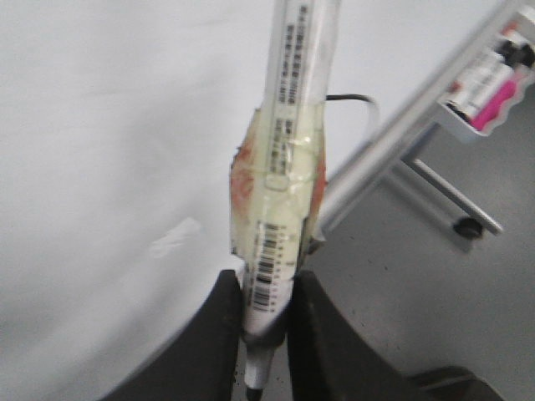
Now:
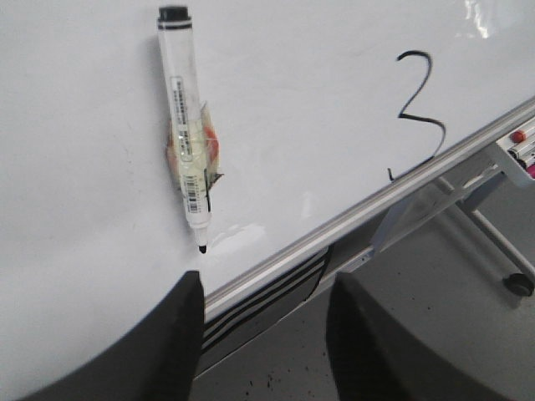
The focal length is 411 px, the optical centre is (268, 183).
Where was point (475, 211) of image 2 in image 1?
[415, 160]
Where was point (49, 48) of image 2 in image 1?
out of view
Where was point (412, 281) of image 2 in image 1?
[365, 243]
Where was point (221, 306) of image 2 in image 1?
out of view
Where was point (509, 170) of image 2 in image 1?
[449, 124]
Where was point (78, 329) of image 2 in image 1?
out of view
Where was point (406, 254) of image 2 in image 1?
[356, 217]
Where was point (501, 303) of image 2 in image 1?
[454, 249]
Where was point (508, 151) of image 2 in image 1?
[447, 105]
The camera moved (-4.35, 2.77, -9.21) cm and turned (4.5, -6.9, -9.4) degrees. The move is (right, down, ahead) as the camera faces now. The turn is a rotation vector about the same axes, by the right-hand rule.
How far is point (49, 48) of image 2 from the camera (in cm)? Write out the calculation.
In image 1: out of view, so can't triangulate
Depth by eye ≈ 18.7 cm
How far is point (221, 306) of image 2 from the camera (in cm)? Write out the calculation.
In image 1: out of view, so can't triangulate
Depth by eye ≈ 29.6 cm
